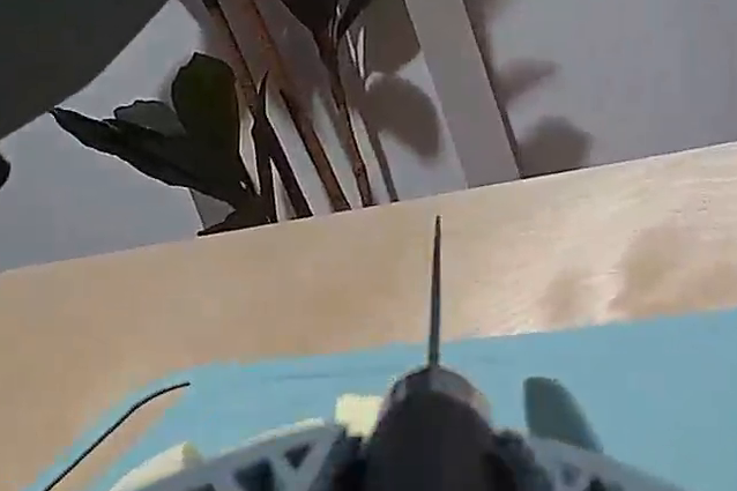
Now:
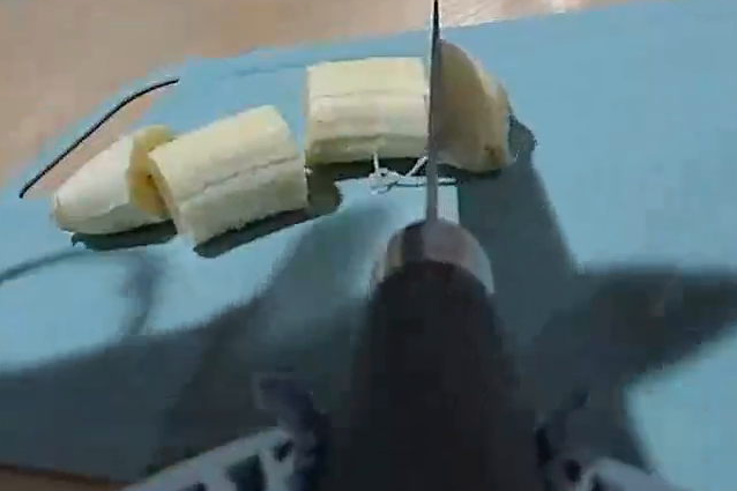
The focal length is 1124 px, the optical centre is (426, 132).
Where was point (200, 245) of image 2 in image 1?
out of view
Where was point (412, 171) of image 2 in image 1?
out of view
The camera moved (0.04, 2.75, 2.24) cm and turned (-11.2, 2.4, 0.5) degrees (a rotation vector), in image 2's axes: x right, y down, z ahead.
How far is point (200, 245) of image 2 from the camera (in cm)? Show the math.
Same point in image 1: out of view, so can't triangulate
Depth by eye ≈ 28.9 cm
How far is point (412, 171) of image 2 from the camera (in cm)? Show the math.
Same point in image 1: out of view, so can't triangulate
Depth by eye ≈ 28.2 cm
